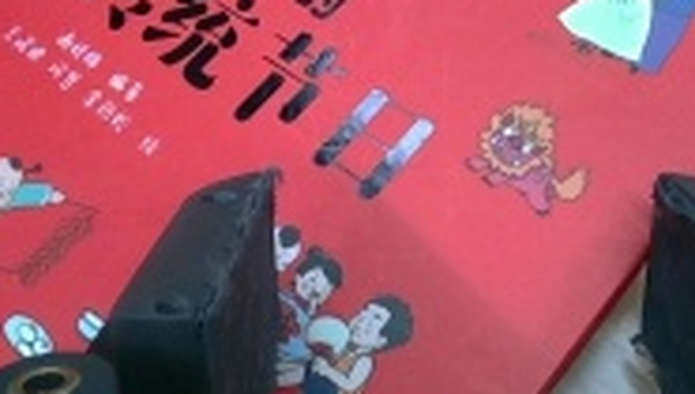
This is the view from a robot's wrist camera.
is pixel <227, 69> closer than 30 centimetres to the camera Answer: yes
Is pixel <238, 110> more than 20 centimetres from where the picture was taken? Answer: no
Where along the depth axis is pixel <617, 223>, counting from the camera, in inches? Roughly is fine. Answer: 4 inches
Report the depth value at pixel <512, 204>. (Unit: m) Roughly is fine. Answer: 0.10 metres
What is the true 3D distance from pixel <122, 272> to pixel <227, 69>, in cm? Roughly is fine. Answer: 3 centimetres
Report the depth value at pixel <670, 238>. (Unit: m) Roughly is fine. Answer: 0.08 metres
